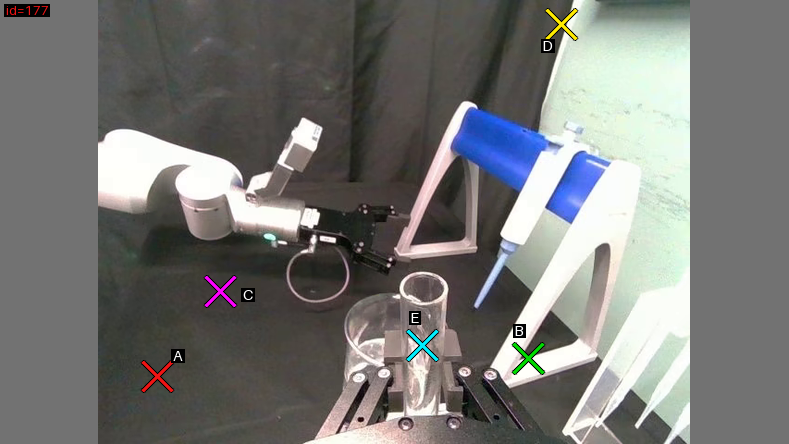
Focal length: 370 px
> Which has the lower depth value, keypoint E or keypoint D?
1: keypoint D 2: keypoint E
2
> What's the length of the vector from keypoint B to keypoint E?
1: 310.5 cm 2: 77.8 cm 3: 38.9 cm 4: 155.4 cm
3
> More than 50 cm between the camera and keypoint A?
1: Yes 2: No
2
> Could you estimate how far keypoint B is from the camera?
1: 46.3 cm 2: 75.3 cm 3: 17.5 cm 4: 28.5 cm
1
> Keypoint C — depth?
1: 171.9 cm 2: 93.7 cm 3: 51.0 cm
3
